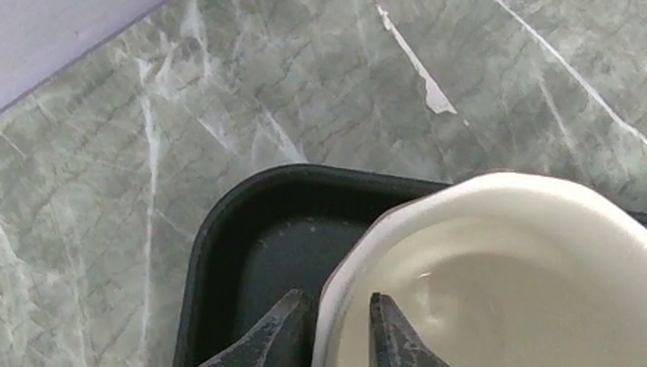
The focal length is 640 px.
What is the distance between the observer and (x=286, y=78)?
0.248 m

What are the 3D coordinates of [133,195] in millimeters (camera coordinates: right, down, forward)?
(-71, 5, 244)

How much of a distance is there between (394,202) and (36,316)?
0.455ft

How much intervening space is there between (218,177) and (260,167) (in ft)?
0.052

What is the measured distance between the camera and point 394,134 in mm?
243

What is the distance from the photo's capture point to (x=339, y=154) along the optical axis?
0.798 feet

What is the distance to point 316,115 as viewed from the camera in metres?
0.245

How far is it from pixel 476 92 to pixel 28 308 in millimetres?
187

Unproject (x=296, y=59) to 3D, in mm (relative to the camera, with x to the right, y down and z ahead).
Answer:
(-10, -47, 249)

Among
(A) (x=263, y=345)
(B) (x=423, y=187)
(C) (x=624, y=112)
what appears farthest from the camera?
(C) (x=624, y=112)

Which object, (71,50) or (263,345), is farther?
(71,50)

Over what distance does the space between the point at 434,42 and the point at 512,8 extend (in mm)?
34

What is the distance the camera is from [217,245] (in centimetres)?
21.9

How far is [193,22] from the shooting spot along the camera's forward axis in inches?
9.92

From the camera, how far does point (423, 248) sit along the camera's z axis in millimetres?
167

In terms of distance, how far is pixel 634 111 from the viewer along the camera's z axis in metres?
0.241

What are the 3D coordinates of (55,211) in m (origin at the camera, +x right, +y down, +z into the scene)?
(-0.100, 0.011, 0.244)

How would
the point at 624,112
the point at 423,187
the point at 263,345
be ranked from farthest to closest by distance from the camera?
the point at 624,112, the point at 423,187, the point at 263,345

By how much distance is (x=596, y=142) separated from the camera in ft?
0.788

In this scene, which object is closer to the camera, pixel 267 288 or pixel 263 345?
pixel 263 345

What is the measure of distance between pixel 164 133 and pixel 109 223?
0.129 feet

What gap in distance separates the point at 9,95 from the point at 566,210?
0.208 meters

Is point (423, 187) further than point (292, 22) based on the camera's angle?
No
